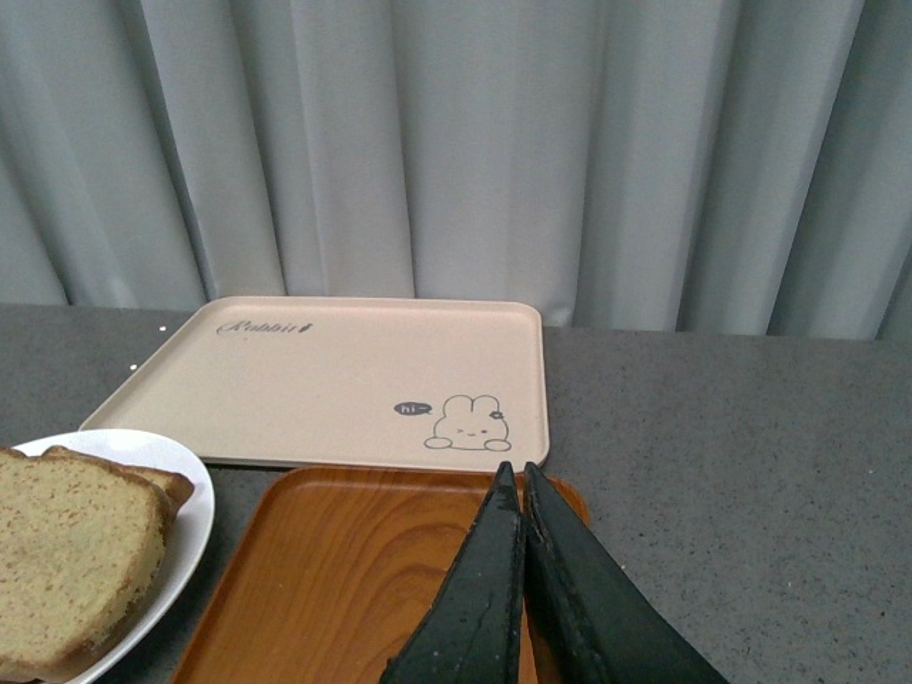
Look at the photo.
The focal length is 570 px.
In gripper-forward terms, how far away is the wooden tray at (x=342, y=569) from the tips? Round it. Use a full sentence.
The remaining forward travel before the fingers are even with the wooden tray at (x=342, y=569) is 16 cm.
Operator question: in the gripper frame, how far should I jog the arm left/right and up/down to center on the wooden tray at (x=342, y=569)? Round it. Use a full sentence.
In gripper coordinates, pointing the fingers straight at the wooden tray at (x=342, y=569) calls for a shift of 8 cm left and 23 cm down.
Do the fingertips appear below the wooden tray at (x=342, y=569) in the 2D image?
No.
